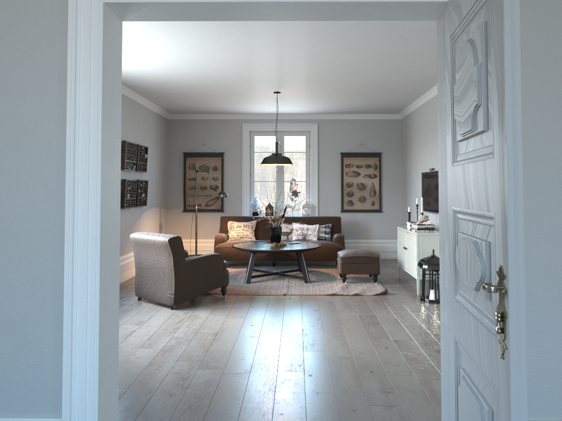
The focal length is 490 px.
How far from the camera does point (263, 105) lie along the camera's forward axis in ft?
26.9

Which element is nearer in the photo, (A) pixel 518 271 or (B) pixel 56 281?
(A) pixel 518 271

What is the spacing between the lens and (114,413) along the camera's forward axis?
2211 millimetres

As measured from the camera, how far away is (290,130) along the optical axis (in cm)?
917

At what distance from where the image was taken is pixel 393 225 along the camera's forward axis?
30.1ft

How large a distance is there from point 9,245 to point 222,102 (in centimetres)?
621

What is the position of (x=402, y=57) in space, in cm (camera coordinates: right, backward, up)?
(129, -517, 160)

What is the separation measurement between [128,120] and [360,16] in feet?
18.4

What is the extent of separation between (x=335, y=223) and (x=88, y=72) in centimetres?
687

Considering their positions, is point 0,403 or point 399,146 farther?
point 399,146

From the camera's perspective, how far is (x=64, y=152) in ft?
6.65

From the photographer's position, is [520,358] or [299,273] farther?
[299,273]

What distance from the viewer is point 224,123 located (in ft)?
30.2

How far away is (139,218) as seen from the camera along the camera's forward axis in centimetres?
767

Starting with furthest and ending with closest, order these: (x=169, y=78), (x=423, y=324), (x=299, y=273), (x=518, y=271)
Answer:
(x=299, y=273)
(x=169, y=78)
(x=423, y=324)
(x=518, y=271)

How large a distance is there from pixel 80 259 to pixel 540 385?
196 cm

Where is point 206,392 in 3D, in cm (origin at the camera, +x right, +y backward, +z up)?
(-48, -317, -120)

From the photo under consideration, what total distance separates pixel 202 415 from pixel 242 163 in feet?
22.0

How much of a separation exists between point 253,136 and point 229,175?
2.88 ft

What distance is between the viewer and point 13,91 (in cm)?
203

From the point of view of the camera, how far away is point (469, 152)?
1702 mm

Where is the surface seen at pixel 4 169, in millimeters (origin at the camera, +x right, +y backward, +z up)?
(-1157, -2034, 160)

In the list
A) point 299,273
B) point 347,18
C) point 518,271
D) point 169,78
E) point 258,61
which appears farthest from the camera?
point 299,273
